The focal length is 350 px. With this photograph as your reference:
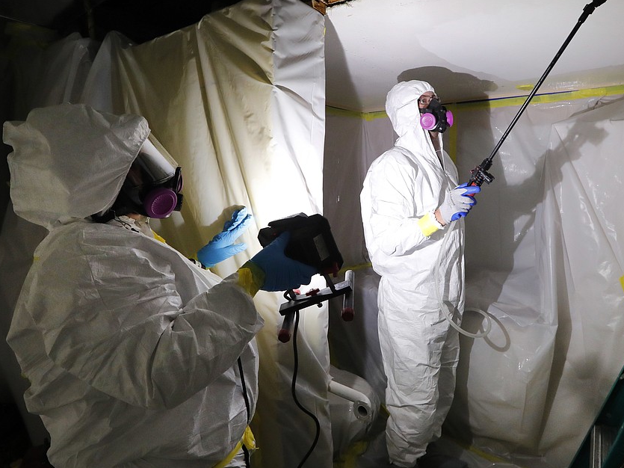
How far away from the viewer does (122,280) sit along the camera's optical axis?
0.76m

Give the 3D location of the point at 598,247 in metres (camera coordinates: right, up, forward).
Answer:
(1.21, -0.06, 1.33)

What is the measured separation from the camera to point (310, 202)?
44.6 inches

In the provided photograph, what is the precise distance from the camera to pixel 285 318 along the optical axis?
109 centimetres

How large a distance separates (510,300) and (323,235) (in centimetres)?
126

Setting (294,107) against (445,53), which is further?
(445,53)

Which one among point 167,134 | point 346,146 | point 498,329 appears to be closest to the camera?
point 167,134

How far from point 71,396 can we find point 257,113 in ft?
2.71

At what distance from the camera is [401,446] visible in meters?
1.50

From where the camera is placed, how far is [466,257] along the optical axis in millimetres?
2070

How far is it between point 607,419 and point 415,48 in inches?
57.4

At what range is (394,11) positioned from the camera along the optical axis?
104 cm

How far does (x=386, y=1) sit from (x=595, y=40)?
756mm

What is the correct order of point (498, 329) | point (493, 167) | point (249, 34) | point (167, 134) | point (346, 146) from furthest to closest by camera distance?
point (346, 146)
point (493, 167)
point (498, 329)
point (167, 134)
point (249, 34)

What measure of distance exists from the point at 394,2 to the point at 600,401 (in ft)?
5.73

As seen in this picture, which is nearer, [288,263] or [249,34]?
[288,263]

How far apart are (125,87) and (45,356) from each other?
3.05ft

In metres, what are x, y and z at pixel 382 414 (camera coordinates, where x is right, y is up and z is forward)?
(0.41, -1.00, 1.97)

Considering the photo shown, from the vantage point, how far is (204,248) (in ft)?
3.90

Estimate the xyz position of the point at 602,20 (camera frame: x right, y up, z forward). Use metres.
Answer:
(0.89, 0.66, 0.93)

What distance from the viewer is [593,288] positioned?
133 centimetres

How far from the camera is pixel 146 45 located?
1.33 m
